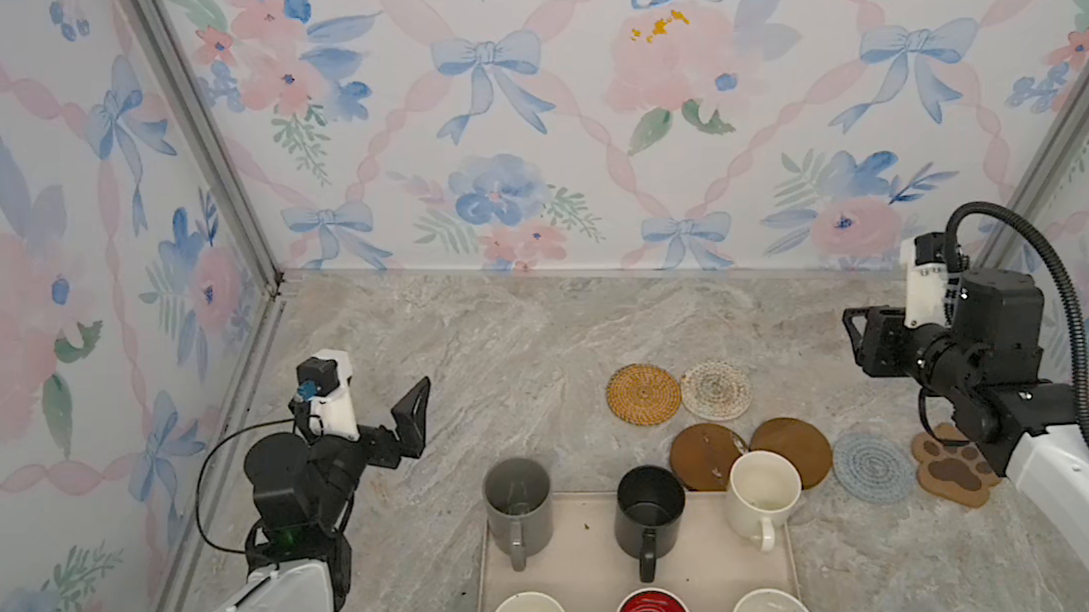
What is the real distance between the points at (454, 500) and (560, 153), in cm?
51.7
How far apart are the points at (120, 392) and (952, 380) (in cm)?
91.1
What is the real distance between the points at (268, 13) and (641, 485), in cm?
73.9
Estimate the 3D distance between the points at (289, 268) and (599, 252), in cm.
52.0
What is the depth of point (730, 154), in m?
1.096
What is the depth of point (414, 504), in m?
0.973
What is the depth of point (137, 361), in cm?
90.1
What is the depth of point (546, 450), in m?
1.026
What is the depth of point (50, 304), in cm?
75.4
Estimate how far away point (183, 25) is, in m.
0.935
